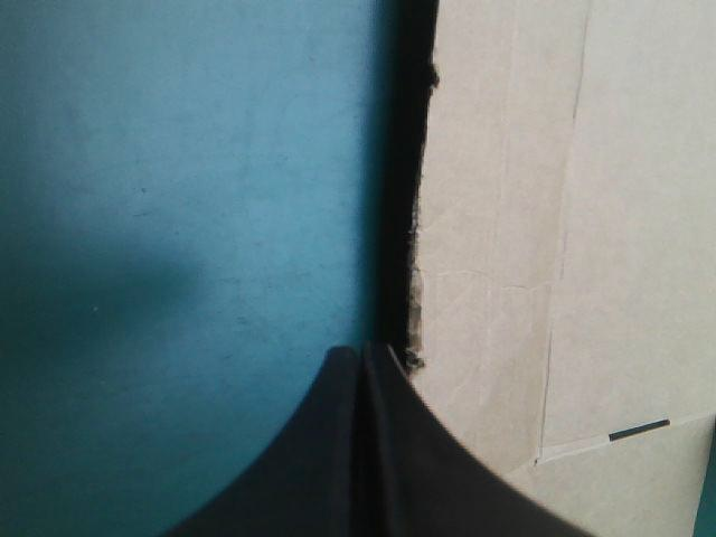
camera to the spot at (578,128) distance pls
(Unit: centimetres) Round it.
26

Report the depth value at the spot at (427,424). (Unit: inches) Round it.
3

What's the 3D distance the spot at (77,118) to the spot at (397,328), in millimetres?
133

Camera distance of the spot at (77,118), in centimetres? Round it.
15

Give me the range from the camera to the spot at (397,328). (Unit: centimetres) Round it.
22

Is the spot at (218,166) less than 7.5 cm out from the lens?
No.

